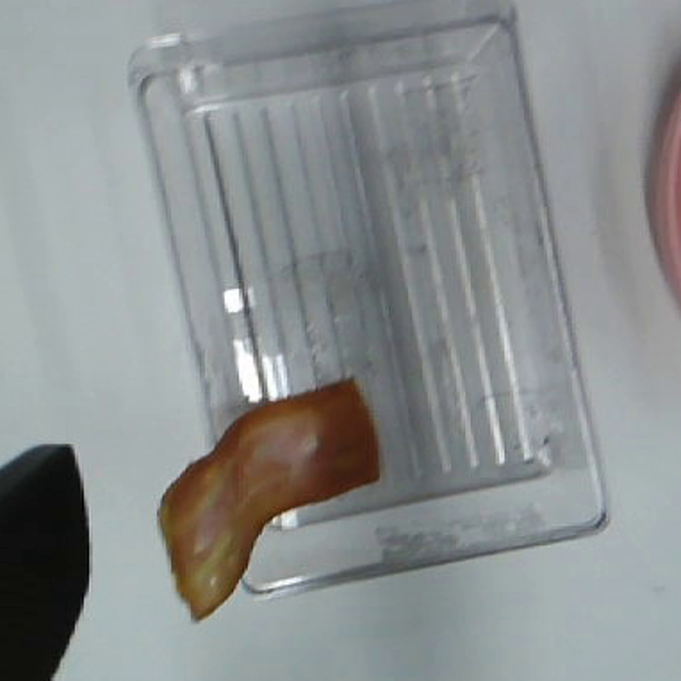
side-to-side offset of the bacon strip at (270, 478) from fingertips
a: 1.7in left
b: 1.7in right
-> a
The bacon strip at (270, 478): still ahead of the fingertips after they advance 20in in the direction they face?
a: No
b: Yes
-> a
